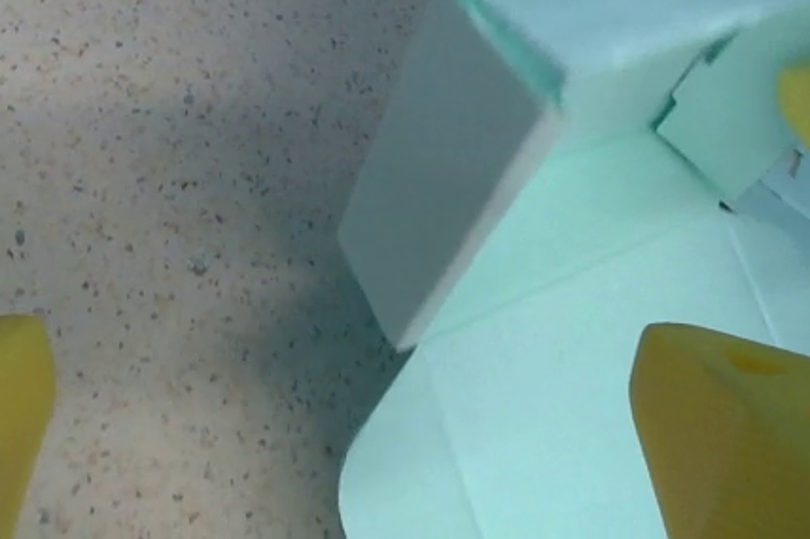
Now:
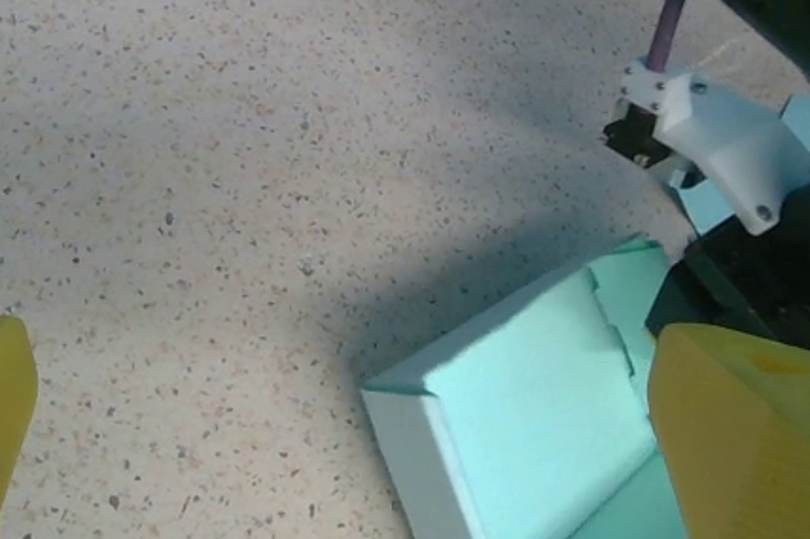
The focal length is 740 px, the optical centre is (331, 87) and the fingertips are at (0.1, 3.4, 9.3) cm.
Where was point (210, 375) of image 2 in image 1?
[79, 416]
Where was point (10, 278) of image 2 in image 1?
out of view
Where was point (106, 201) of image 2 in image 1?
out of view
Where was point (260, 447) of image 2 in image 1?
[146, 493]
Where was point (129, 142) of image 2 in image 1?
out of view
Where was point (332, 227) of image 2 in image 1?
[229, 213]
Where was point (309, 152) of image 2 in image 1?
[196, 128]
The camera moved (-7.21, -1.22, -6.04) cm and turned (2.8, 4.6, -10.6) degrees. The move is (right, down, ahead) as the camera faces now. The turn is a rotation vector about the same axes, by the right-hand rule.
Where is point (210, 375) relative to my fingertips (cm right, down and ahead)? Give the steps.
Same point in image 1: (79, 416)
Lens distortion: small
Corrected for the turn = (79, 416) rotated by (-2.8, -4.6, 10.6) degrees = (-59, 411)
Disparity in x = -59 - 210 = -269 px
Pixels from centre = -59 - 331 = -390 px
Depth = (focal length * move right - pixels from centre * move ahead) / disparity = (740 * (-7.21) - (-390) * (-6.04)) / (-269) = (-5335.4 - 2355.6) / (-269) = -7691 / (-269) = 28.6 cm
Right of the camera = (x - centre x) * depth / focal length = (210 - 331) * 28.6 / 740 = -4.7 cm
Down from the camera = (y - centre y) * depth / focal length = (375 - 87) * 28.6 / 740 = 11.1 cm
Offset = (right, down, depth) - fingertips = (-4.7, 11.1, 28.6) - (0.1, 3.4, 9.3) = (-4.8, 7.7, 19.3) cm
If I closed now, would that point be between the fingertips? no
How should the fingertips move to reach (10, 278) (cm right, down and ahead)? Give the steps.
Same point in image 1: out of view, so can't triangulate
Estimated depth ≈ 27.1 cm
Right of the camera ≈ -11.9 cm
Down from the camera ≈ 7.1 cm
Offset = (right, down, depth) - fingertips = (-11.9, 7.1, 27.1) - (0.1, 3.4, 9.3) = (-12.0, 3.7, 17.8) cm
If I closed now, would that point be between the fingertips? no
